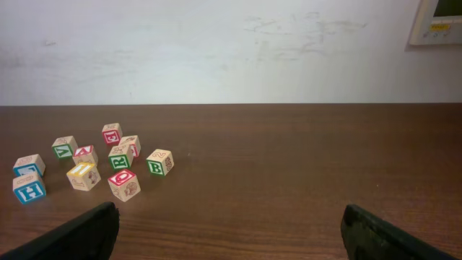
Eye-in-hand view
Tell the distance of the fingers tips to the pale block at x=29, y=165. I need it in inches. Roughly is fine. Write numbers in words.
seventeen inches
